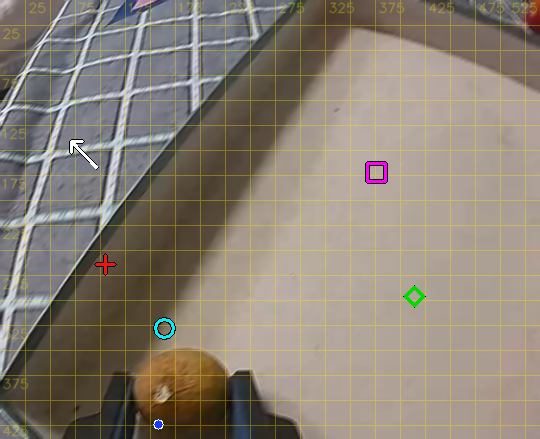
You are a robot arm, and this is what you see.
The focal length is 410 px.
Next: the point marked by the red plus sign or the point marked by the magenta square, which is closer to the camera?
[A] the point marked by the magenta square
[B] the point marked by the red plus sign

B

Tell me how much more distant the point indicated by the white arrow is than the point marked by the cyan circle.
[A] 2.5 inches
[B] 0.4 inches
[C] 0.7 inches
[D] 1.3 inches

A

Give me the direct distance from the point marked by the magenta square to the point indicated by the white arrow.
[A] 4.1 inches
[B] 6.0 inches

B

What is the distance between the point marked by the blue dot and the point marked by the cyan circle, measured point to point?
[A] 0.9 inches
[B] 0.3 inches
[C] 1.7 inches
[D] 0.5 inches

C

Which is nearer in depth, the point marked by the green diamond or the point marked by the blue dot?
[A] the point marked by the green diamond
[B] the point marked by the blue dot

B

